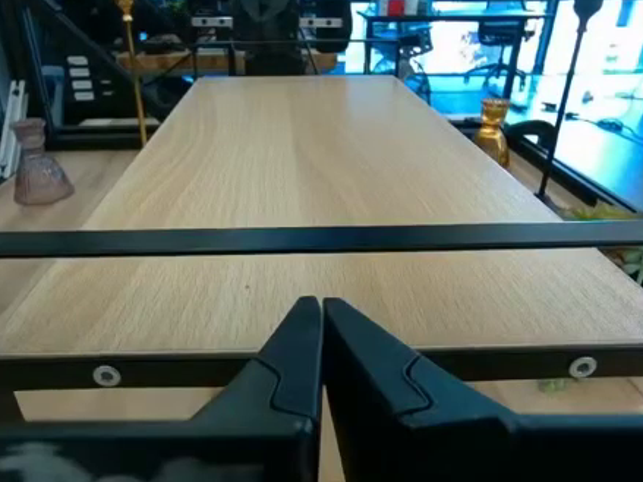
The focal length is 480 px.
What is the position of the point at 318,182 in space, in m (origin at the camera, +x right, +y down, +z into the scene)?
(-0.002, -0.028, 0.229)

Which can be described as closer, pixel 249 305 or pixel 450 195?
pixel 249 305

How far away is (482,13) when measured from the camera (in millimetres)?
4355

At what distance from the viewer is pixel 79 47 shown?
25.60 inches

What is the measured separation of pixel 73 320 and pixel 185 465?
0.386 feet

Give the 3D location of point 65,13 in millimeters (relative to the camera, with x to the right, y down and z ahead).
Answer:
(-364, -323, 646)

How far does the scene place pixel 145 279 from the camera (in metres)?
0.150

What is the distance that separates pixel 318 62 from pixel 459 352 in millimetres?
478

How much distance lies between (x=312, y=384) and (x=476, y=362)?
7.7 cm

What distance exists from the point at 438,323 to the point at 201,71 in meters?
0.489

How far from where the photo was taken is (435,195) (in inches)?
8.82

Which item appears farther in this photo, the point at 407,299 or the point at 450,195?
the point at 450,195

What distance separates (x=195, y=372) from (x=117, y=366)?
0.020 meters

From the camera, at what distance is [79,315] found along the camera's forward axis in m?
0.134

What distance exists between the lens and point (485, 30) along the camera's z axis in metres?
4.494

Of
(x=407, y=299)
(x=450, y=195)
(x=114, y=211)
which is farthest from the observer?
(x=450, y=195)

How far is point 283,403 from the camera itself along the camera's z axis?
61 mm

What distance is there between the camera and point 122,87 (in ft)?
2.229

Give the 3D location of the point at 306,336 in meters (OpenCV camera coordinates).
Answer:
(-0.003, 0.017, 0.083)

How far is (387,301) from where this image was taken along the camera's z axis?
5.77 inches

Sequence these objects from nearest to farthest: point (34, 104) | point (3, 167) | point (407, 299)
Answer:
point (407, 299) → point (3, 167) → point (34, 104)

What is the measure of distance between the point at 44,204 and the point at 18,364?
0.496 metres

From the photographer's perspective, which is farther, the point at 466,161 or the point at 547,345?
the point at 466,161
